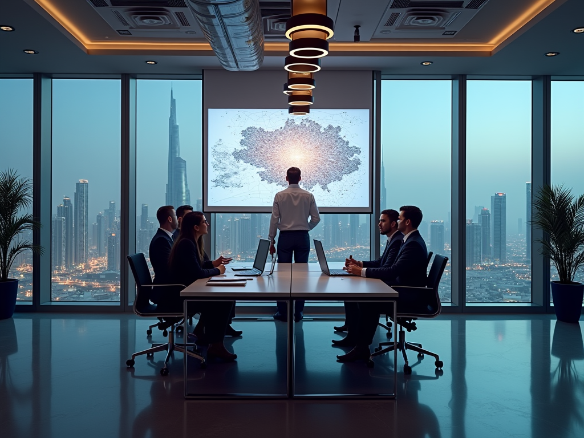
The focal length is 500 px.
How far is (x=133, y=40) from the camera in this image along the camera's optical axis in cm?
666

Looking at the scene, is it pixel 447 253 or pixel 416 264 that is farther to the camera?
pixel 447 253

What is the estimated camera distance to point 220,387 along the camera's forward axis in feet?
13.8

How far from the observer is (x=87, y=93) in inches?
310

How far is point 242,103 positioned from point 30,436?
213 inches

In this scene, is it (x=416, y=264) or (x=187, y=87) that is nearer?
(x=416, y=264)

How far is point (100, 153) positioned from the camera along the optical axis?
7863 millimetres

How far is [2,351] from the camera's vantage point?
5336 mm

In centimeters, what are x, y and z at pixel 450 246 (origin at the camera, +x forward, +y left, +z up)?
(795, -250, -44)

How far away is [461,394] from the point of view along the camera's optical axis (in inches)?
161

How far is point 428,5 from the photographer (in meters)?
5.45

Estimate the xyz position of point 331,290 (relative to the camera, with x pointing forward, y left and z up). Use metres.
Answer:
(3.98, -0.31, -0.56)

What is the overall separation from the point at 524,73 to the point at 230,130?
4.48 meters

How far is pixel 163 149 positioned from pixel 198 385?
4.58m

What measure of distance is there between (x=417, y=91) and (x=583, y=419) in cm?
555

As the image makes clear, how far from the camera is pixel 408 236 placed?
4.85m

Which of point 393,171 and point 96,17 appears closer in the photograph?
point 96,17

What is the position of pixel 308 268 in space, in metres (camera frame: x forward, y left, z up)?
(5.57, -0.19, -0.54)

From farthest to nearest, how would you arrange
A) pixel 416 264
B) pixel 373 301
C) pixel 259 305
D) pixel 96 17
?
pixel 259 305
pixel 96 17
pixel 416 264
pixel 373 301

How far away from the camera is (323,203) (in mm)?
7598

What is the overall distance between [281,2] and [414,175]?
12.0 ft

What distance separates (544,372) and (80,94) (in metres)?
7.30

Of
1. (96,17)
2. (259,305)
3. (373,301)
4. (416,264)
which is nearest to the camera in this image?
(373,301)
